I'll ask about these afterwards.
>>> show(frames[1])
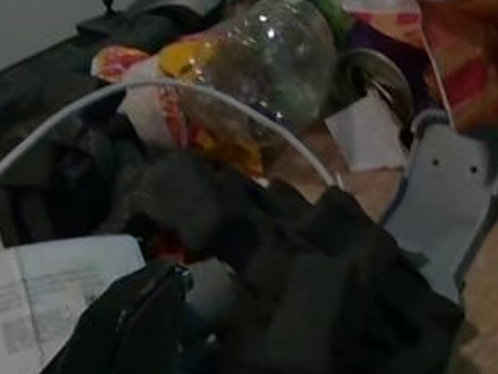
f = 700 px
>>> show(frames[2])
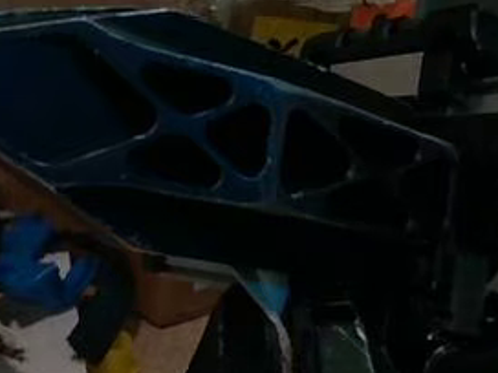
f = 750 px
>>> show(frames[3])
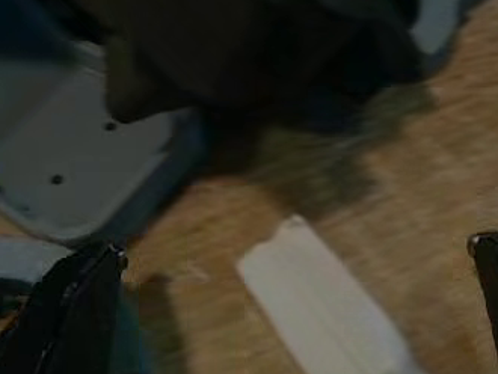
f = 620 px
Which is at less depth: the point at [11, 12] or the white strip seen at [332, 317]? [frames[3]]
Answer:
the white strip seen at [332, 317]
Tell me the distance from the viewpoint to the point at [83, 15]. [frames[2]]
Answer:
0.079m
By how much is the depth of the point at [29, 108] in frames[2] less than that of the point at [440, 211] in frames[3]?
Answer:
0.064m
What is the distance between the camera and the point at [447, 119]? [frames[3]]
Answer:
0.156m
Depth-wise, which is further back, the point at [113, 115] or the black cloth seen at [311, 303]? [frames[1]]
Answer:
the point at [113, 115]
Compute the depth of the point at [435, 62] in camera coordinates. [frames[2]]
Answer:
0.118m
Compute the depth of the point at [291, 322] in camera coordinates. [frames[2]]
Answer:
0.085m
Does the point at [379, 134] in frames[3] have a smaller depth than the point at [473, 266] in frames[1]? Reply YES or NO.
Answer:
YES
